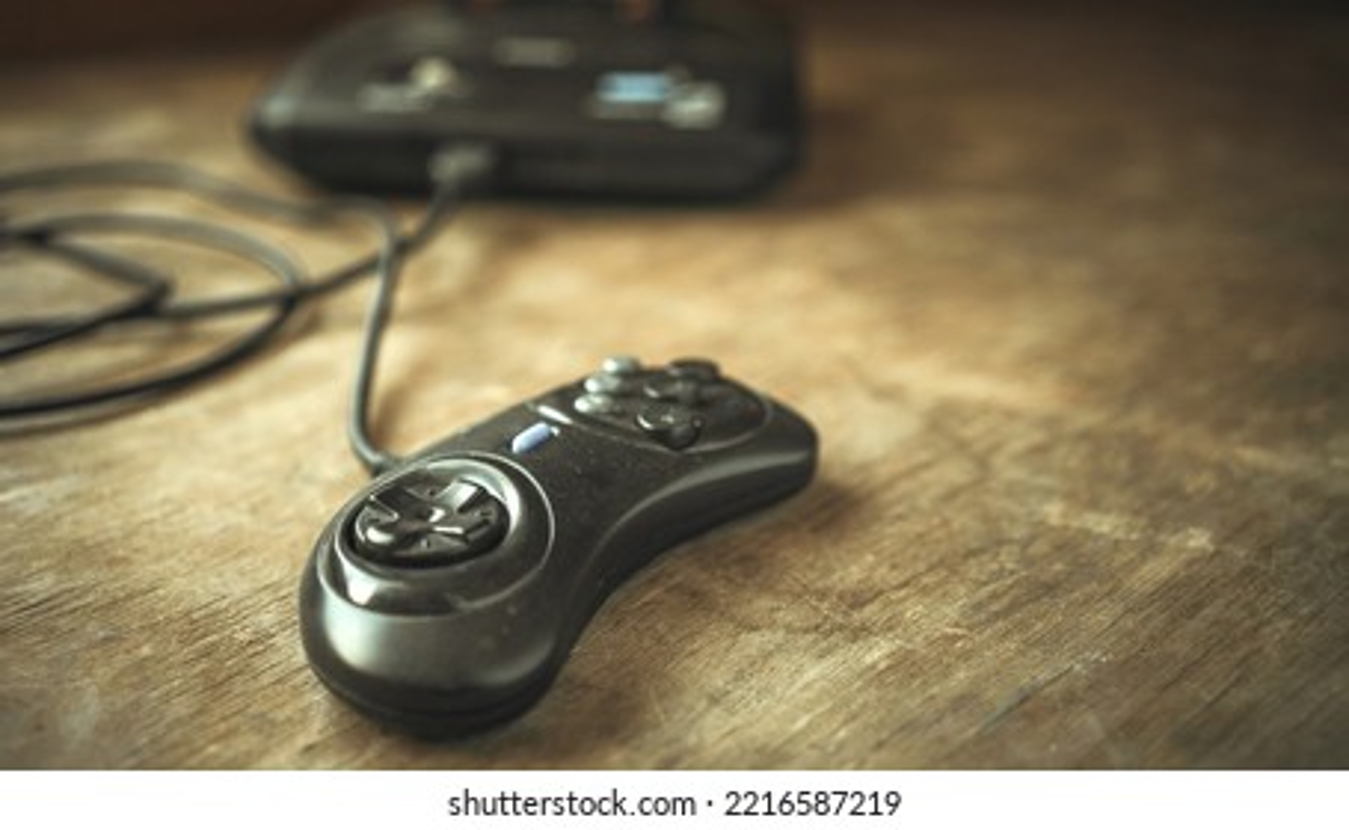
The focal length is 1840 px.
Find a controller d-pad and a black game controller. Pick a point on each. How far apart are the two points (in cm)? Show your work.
Controller d-pad: pixel (428, 520), depth ≈ 38.8 cm
Black game controller: pixel (532, 538), depth ≈ 39.0 cm
Offset across the image ≈ 2.2 cm
Depth offset = 39.0 - 38.8 = 0.2 cm
Distance = √(offset across the image² + depth offset²) = √(2.2² + 0.2²) = 2.2 cm
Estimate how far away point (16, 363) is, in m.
0.521
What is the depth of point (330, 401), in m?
0.507
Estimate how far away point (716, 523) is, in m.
0.444
